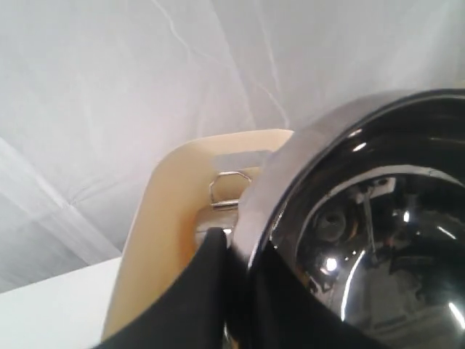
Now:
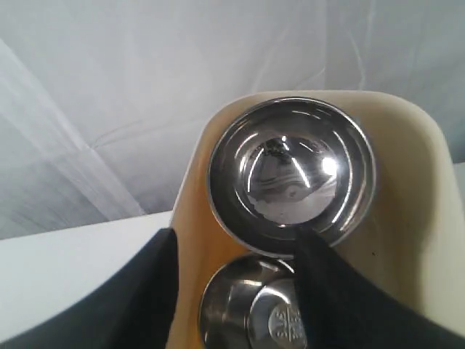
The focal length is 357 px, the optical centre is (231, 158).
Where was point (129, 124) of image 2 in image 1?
[100, 180]
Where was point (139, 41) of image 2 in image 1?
[98, 113]
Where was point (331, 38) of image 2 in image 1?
[249, 92]
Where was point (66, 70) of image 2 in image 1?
[42, 143]
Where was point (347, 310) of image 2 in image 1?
on the gripper
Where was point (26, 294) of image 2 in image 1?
[22, 339]
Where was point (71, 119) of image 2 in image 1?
[50, 182]
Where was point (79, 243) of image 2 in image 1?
[65, 289]
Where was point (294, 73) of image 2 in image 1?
[228, 122]
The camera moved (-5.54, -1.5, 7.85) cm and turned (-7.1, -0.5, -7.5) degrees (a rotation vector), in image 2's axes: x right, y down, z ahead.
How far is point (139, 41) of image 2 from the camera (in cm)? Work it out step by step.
Match in image 1: (98, 113)
Lens distortion: small
Corrected for the turn = (98, 113) rotated by (7.1, 0.5, 7.5) degrees = (108, 50)
Shift in x = 108 - 139 = -31 px
Pixels from centre = 108 - 231 = -123 px
Depth = (focal length * move right - pixels from centre * move ahead) / shift = (357 * (-5.54) - (-123) * 7.85) / (-31) = (-1977.78 - (-965.55)) / (-31) = -1012.23 / (-31) = 32.7 cm
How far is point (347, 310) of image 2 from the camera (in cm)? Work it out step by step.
Match in image 1: it moves with the camera, so can't triangulate
Depth ~ 8.4 cm
